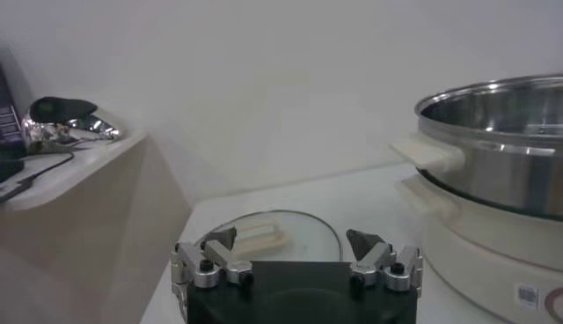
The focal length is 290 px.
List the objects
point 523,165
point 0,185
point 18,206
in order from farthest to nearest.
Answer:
1. point 0,185
2. point 18,206
3. point 523,165

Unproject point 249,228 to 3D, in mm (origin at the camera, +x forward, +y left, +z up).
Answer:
(480, 55, -108)

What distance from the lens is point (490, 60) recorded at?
65.0cm

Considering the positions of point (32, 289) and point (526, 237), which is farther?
point (32, 289)

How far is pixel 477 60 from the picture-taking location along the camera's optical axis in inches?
25.52

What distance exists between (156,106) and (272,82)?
0.268m

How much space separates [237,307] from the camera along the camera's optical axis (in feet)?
0.403

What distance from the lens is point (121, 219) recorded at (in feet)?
2.441

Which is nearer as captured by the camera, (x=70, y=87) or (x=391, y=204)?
(x=391, y=204)

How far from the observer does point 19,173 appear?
484 millimetres

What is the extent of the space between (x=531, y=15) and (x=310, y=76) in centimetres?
49.1

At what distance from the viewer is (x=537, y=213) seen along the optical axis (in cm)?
24.5

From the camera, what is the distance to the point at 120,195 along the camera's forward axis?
2.370 feet

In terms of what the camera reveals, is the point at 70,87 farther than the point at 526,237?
Yes

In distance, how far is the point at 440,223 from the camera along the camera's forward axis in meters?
0.354

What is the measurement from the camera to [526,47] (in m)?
0.643

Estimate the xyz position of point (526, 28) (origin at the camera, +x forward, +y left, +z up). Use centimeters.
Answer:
(62.7, -53.3, 29.4)

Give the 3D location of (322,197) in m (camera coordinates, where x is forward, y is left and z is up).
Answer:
(0.641, -0.088, -0.076)

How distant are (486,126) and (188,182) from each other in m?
0.624

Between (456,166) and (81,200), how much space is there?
2.654 ft

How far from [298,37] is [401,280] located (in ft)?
1.891

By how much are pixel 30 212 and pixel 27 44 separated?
0.406 metres

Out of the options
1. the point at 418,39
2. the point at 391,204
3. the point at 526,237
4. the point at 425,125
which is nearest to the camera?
the point at 526,237
